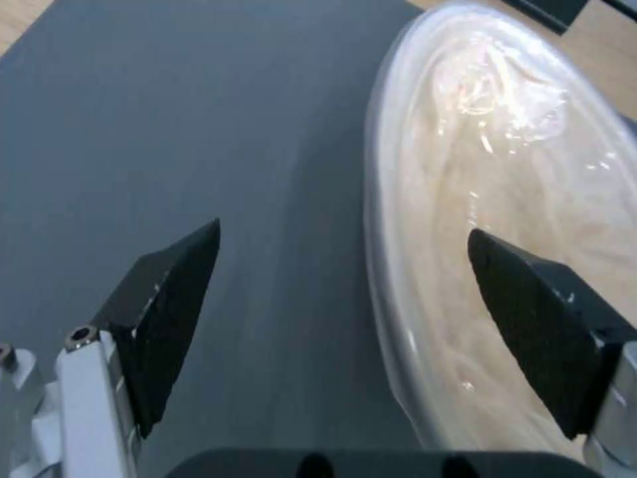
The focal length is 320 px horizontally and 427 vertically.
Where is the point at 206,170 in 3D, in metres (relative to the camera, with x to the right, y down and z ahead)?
(-0.061, -0.029, 0.180)

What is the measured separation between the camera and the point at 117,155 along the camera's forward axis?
0.17 m

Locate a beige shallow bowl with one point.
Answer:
(517, 199)

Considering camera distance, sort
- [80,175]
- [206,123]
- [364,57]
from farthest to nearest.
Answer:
1. [364,57]
2. [206,123]
3. [80,175]

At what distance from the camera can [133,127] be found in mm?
177

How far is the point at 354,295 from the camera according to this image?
17.6cm

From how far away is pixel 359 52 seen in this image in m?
0.26

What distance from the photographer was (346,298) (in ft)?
0.57

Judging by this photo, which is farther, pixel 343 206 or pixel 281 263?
pixel 343 206

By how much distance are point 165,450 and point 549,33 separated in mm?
497

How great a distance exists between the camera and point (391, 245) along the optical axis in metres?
0.11

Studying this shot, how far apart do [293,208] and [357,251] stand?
4.1 centimetres

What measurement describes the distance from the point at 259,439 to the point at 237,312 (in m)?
0.04

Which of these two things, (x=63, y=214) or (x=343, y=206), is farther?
(x=343, y=206)

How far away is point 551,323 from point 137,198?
0.574 feet

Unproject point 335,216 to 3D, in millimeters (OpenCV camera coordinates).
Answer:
(11, -10, 193)

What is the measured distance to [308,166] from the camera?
0.660ft

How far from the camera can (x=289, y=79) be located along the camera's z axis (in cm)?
22.7
